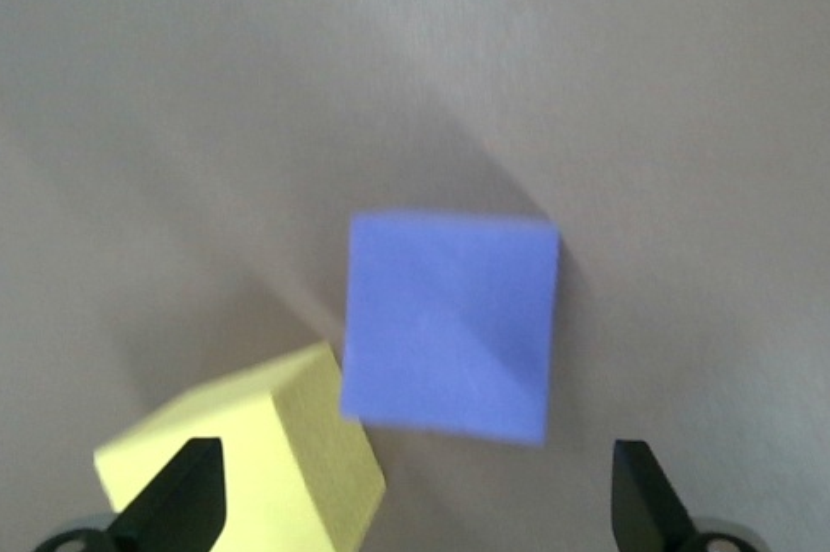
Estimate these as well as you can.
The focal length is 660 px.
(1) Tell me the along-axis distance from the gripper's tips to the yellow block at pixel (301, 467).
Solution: 0.03 m
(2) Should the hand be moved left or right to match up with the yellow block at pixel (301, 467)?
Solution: left
